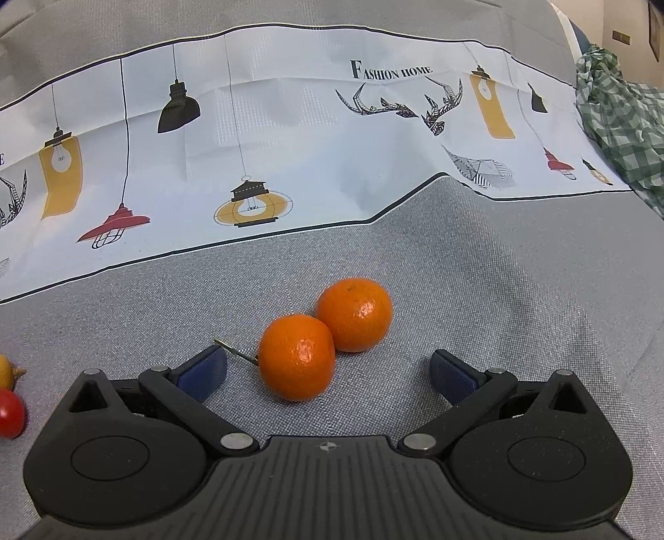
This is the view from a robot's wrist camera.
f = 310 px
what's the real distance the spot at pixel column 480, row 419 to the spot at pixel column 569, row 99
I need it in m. 0.809
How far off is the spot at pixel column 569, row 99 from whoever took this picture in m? 0.474
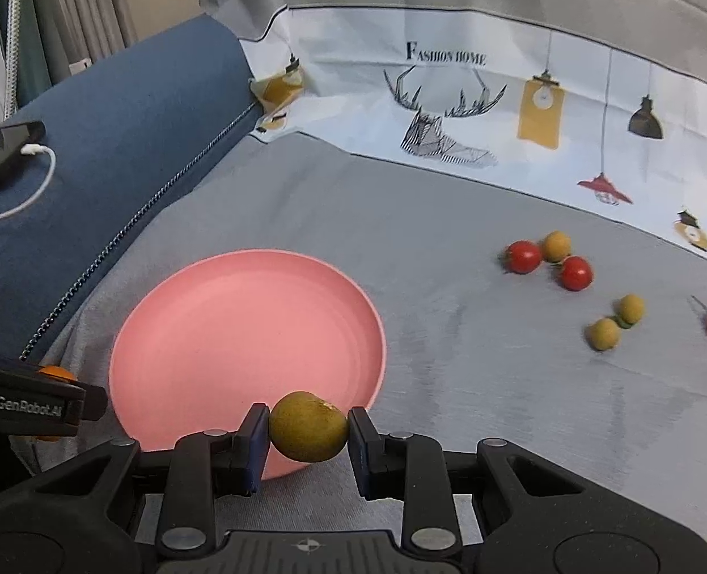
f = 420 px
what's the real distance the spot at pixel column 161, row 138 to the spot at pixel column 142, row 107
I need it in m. 0.041
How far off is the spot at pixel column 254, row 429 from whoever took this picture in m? 0.111
